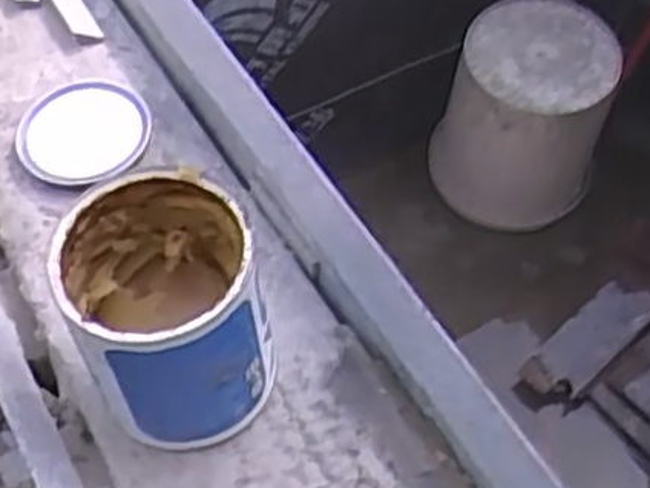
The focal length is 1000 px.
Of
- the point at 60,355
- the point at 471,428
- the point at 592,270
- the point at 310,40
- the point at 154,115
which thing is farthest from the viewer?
the point at 592,270

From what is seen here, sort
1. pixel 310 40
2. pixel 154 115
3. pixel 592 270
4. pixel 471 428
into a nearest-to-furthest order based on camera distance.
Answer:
pixel 471 428
pixel 154 115
pixel 310 40
pixel 592 270

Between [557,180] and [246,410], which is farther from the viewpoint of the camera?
[557,180]

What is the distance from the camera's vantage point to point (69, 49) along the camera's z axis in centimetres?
72.5

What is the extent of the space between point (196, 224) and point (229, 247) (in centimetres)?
2.4

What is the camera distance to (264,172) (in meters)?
0.63

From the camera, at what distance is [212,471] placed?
1.785 ft

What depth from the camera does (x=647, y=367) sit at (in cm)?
180.5

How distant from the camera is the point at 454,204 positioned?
6.722 feet

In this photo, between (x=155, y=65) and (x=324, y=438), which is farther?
(x=155, y=65)

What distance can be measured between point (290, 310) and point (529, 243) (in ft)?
5.11

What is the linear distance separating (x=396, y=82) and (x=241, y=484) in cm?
155.4

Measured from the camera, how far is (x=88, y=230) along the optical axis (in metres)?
0.51

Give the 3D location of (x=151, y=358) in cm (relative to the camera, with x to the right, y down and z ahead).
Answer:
(-8.1, 5.3, 46.3)

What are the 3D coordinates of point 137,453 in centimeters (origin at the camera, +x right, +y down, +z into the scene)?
(-10.4, 11.6, 55.0)

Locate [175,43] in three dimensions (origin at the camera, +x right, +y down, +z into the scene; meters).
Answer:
(-0.106, -0.142, 0.698)

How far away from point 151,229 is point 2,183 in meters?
0.17

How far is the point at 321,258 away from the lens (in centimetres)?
60.0

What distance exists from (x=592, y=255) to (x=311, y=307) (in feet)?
5.03

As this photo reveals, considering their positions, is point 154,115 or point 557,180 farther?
point 557,180

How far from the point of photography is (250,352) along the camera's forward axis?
19.88 inches

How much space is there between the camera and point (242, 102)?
650 mm

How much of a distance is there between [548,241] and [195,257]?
162.7 cm
